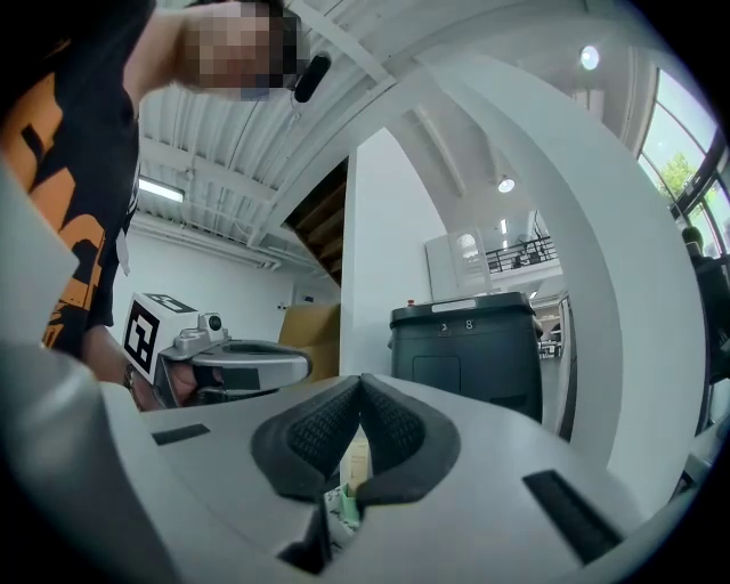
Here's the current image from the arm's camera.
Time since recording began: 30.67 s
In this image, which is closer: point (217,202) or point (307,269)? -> Point (217,202)
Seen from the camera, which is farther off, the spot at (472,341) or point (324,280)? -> Point (324,280)
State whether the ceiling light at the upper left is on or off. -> on
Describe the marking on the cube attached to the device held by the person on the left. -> black-and-white square fiducial marker
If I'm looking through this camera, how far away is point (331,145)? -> Approx. 3.8 ft
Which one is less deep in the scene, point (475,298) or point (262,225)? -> Point (475,298)
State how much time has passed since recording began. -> 30.67 s
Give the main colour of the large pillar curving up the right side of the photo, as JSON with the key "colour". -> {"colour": "white"}
